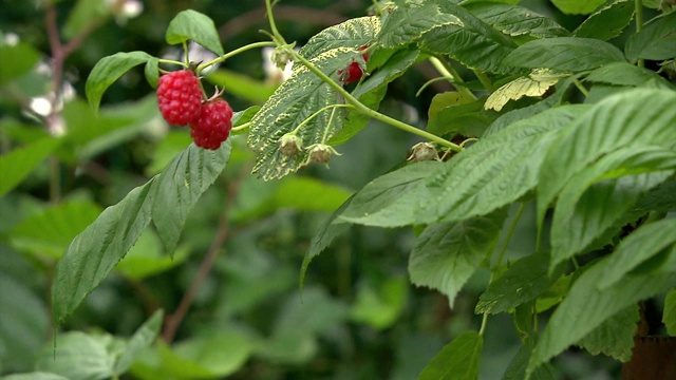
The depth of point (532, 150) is 16 inches.
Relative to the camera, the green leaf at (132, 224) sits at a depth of 21 inches.
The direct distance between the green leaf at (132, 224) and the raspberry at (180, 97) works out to 2 inches.
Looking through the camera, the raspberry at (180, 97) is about 21 inches away.
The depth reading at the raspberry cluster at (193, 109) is 21 inches.
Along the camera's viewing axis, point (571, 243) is 16 inches out.
